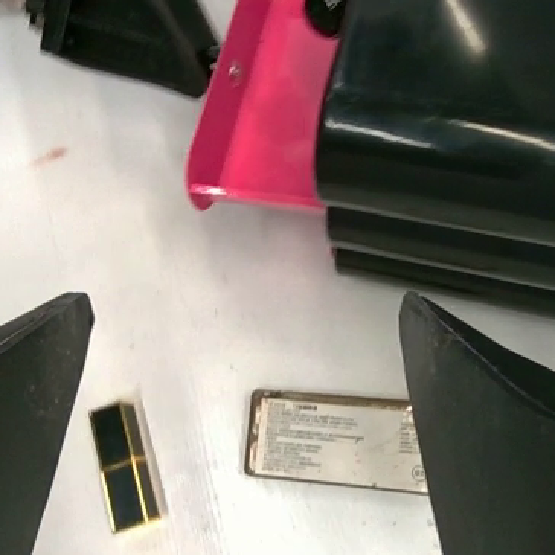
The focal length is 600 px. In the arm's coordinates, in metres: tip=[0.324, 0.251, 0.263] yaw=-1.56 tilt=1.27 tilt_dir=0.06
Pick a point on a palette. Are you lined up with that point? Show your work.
Palette: pixel (337, 441)
Spot straight below the gripper: (314, 411)
Offset right in the image ≈ 0.014 m
Offset up in the image ≈ -0.018 m
Image right, in the arm's axes = (cos(yaw), sin(yaw)) = (cos(-1.56), sin(-1.56)) = (0.011, -1.000)
Image up, in the arm's axes = (-sin(yaw), cos(yaw)) = (1.000, 0.011)
Move = offset right * image right + offset up * image up = 0.014 * (0.011, -1.000) + (-0.018) * (1.000, 0.011) = (-0.018, -0.014) m
New position = tip + move = (0.324, 0.251) + (-0.018, -0.014) = (0.306, 0.237) m
Distance to move = sqrt((-0.018)^2 + (-0.014)^2) = 0.023 m
Lined up (within 0.02 m)? 0.023 >= 0.02, so no
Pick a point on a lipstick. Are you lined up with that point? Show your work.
Lipstick: pixel (125, 465)
Spot straight below the gripper: (314, 411)
Offset right in the image ≈ -0.115 m
Offset up in the image ≈ -0.033 m
Image right, in the arm's axes = (cos(yaw), sin(yaw)) = (cos(-1.56), sin(-1.56)) = (0.011, -1.000)
Image up, in the arm's axes = (-sin(yaw), cos(yaw)) = (1.000, 0.011)
Move = offset right * image right + offset up * image up = -0.115 * (0.011, -1.000) + (-0.033) * (1.000, 0.011) = (-0.034, 0.115) m
New position = tip + move = (0.324, 0.251) + (-0.034, 0.115) = (0.290, 0.366) m
Distance to move = sqrt((-0.034)^2 + 0.115^2) = 0.120 m
Lined up (within 0.02 m)? 0.120 >= 0.02, so no
